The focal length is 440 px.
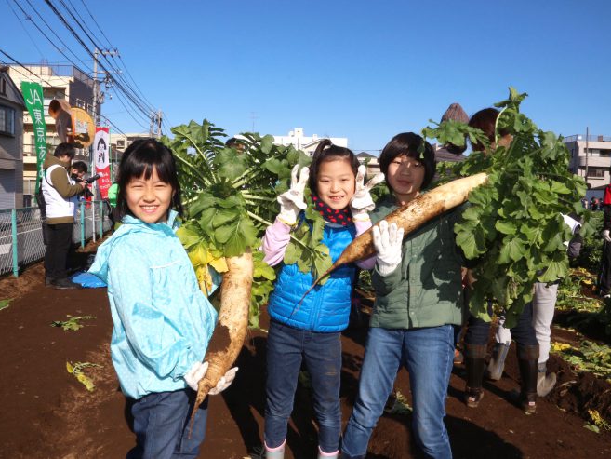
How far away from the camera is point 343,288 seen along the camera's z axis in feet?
8.42

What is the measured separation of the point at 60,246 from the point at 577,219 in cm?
733

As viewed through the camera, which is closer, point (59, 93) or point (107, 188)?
point (107, 188)

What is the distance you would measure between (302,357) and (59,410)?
2288 millimetres

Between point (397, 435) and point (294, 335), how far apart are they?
54.1 inches

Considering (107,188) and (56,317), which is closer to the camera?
(56,317)

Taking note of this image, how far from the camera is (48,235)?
24.0 ft

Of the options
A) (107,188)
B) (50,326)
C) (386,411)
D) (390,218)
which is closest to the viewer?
(390,218)

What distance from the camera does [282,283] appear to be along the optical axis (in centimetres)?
257

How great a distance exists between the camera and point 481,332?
11.6ft

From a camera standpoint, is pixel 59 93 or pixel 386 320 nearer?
pixel 386 320

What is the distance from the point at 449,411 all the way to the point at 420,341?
5.82 feet

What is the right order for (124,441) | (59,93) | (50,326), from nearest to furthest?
(124,441) → (50,326) → (59,93)

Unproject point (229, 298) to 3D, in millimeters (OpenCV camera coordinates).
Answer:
(-421, 380, 2433)

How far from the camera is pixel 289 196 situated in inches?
95.4

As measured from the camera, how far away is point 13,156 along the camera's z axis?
28.8m

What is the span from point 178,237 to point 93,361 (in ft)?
10.5

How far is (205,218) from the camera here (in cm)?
227

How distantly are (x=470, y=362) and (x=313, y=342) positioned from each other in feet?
5.93

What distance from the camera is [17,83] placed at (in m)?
42.4

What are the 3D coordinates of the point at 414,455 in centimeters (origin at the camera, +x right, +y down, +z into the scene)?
(75, 155, 302)

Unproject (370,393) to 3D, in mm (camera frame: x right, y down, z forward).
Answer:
(349, 878, 2362)

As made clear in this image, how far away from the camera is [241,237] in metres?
2.34
